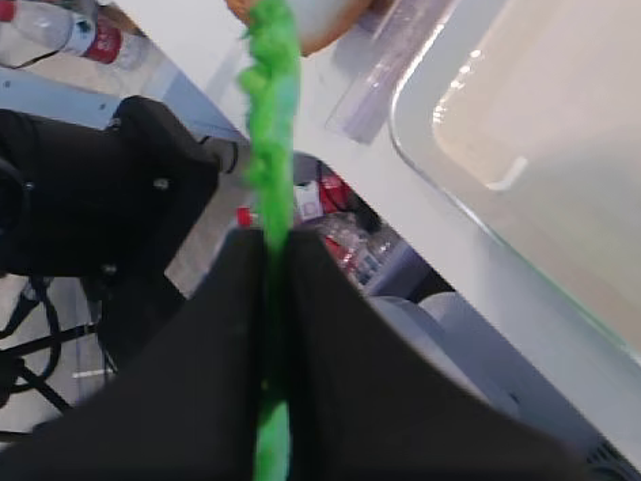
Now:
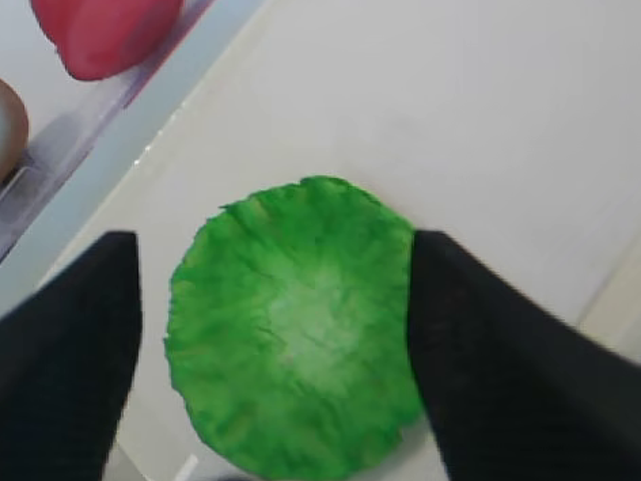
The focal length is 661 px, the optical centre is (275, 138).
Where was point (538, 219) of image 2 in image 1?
out of view
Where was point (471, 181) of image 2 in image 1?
out of view
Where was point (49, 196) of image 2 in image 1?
[440, 4]
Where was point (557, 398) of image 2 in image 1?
on the gripper
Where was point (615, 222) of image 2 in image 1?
out of view
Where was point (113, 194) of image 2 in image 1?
out of view
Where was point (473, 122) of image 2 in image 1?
out of view
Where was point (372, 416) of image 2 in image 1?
out of view
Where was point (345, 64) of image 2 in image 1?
out of view
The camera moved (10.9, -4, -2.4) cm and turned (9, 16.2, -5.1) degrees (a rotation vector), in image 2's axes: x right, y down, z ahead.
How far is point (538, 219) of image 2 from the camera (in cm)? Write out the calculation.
Match in image 1: out of view, so can't triangulate
Estimated depth ~ 27.5 cm
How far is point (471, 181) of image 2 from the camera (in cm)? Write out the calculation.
Match in image 1: out of view, so can't triangulate
Estimated depth ~ 29.0 cm
